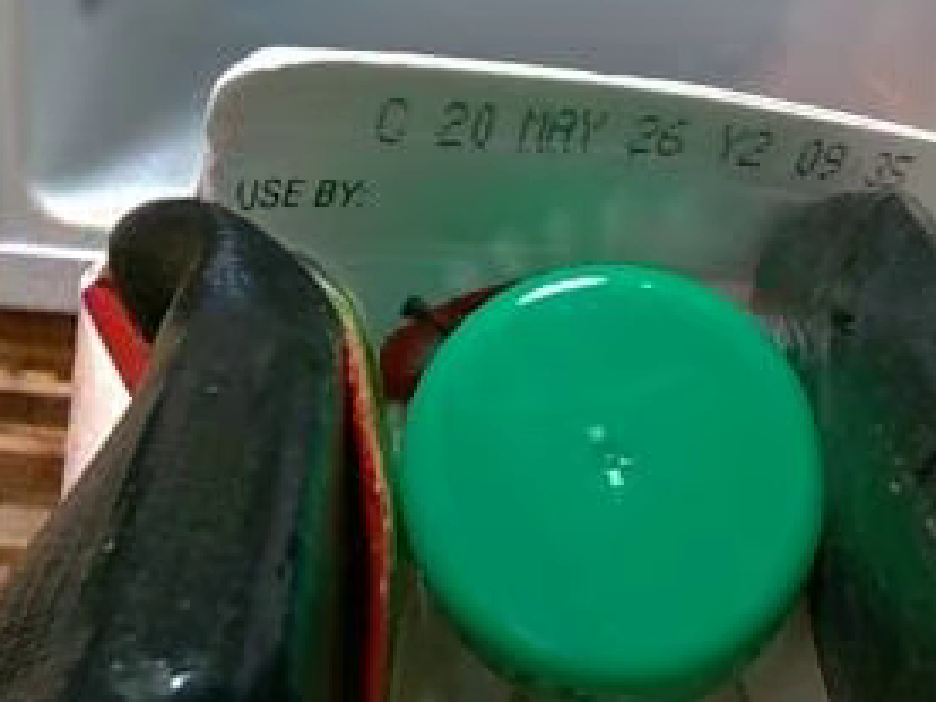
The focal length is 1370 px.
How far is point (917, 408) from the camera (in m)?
0.08
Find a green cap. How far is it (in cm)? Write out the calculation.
Position in the image: (608, 493)
Edge pixels: (516, 290), (715, 687)
Size in the image = √((715 − 516)² + (687 − 290)²) = 444 px
Physical size ≈ 2.7 cm
Distance from the camera = focal length × physical size ÷ size in the image = 1370 × 2.7 ÷ 444 = 8.3 cm
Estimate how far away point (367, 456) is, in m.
0.09
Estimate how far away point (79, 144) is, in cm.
45.9
